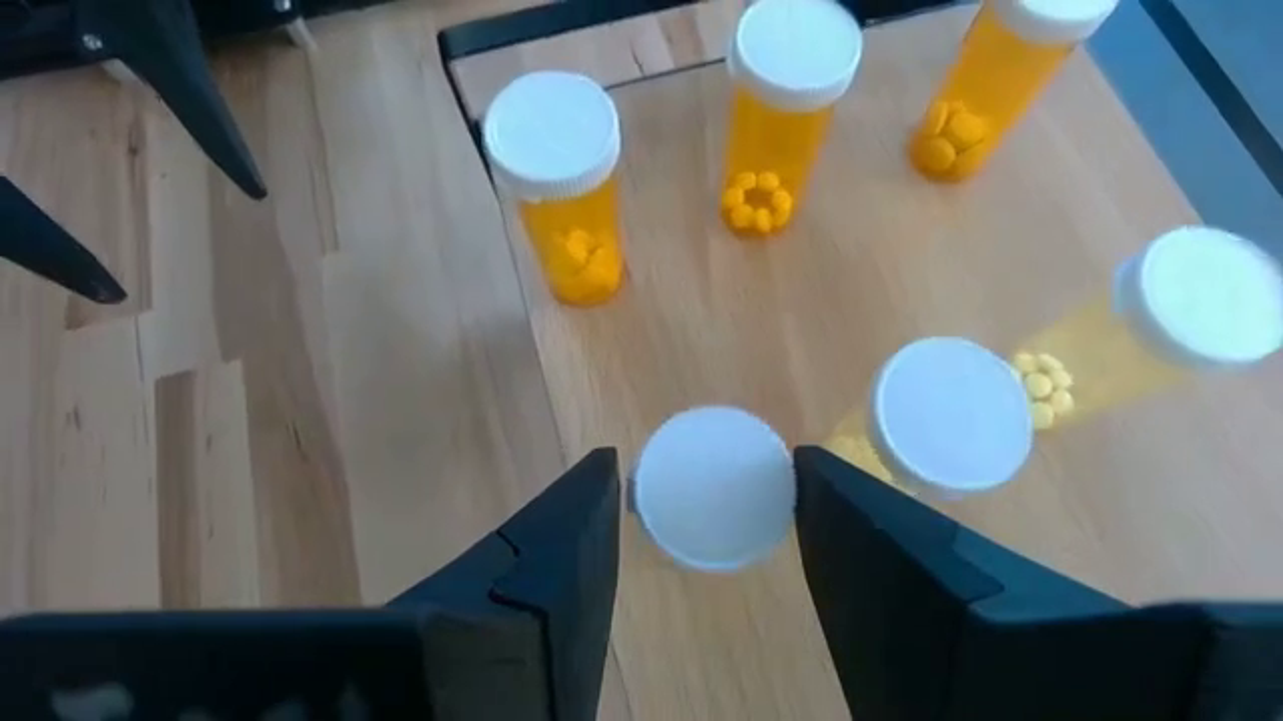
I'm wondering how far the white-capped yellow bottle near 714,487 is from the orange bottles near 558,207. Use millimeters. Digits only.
65

